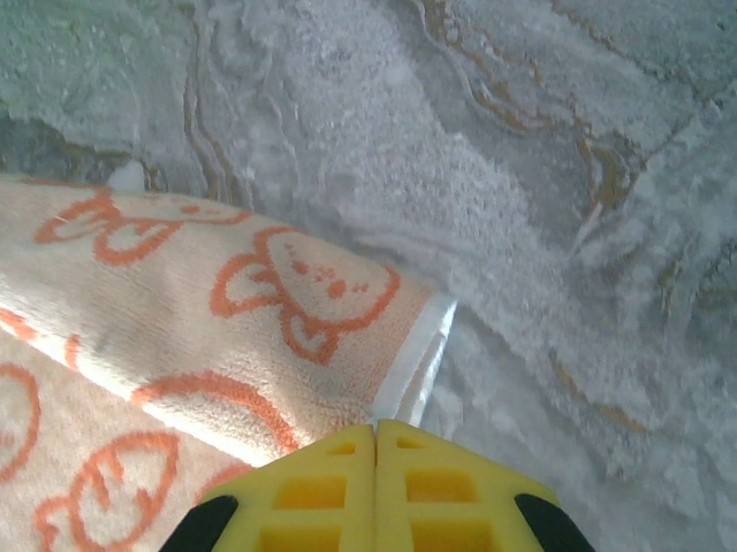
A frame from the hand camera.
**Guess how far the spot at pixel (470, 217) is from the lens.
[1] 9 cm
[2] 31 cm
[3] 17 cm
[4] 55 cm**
[3]

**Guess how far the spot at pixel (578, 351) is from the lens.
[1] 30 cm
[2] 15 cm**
[2]

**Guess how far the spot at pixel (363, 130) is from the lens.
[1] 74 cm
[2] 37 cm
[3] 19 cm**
[3]

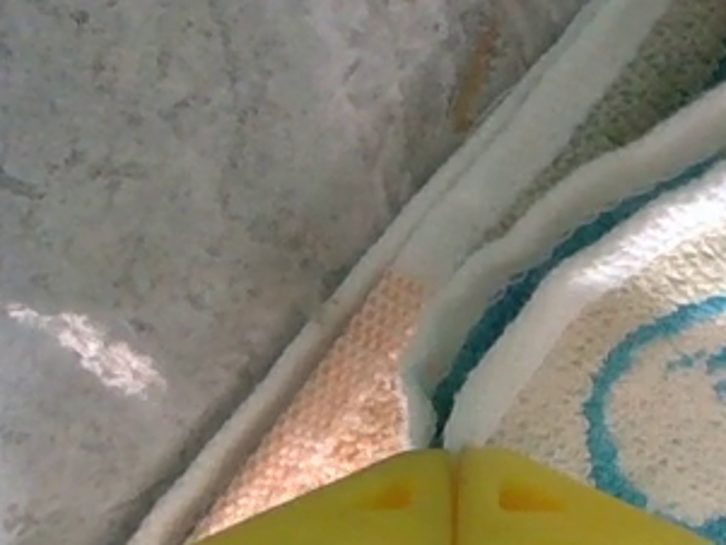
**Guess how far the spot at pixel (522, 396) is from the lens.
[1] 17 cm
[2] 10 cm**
[2]

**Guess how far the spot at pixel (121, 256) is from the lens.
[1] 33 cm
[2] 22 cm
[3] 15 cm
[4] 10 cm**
[4]

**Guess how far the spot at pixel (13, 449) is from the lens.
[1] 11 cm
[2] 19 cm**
[1]

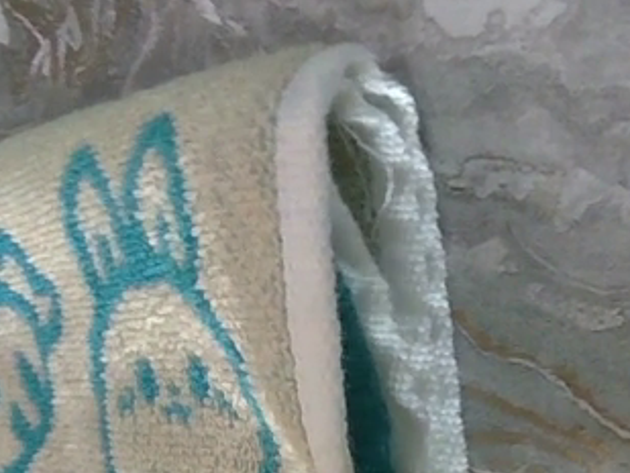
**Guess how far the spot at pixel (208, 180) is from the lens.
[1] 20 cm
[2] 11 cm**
[2]

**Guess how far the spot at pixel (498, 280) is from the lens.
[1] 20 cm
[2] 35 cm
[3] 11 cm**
[3]

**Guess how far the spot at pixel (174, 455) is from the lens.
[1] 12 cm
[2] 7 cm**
[1]

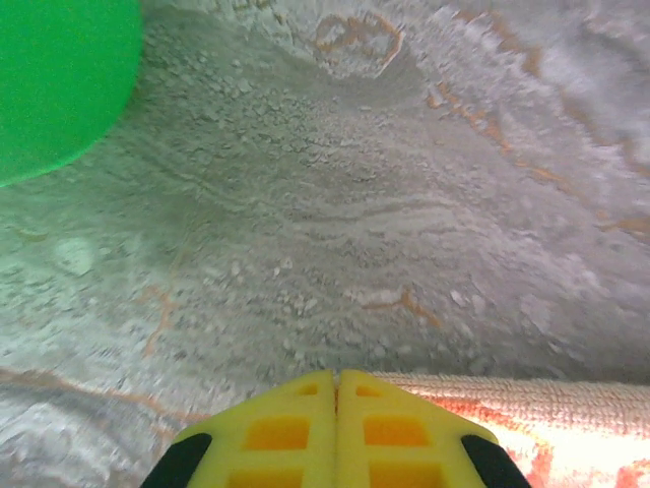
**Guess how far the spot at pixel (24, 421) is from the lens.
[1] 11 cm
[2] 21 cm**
[1]

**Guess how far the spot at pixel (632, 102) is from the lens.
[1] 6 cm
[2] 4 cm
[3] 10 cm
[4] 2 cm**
[3]

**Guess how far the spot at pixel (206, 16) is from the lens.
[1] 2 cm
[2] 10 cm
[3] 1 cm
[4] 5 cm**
[2]

